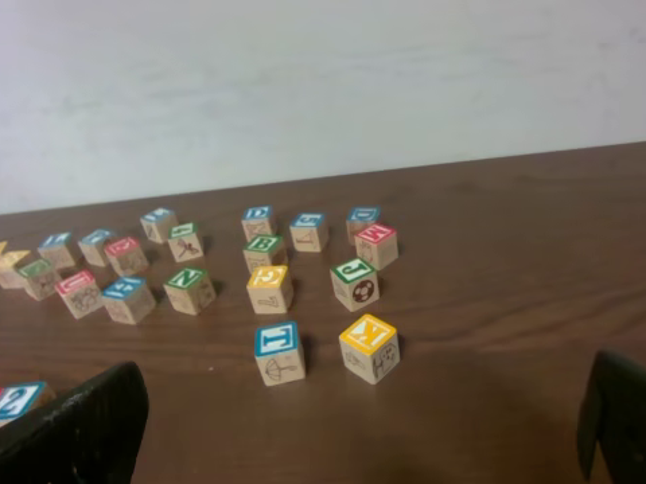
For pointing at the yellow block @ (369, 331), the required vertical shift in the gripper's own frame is down.
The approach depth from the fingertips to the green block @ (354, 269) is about 253 mm.
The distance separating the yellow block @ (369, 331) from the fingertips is 211 mm.
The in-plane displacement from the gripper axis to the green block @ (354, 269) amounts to 5 mm left and 104 mm down.
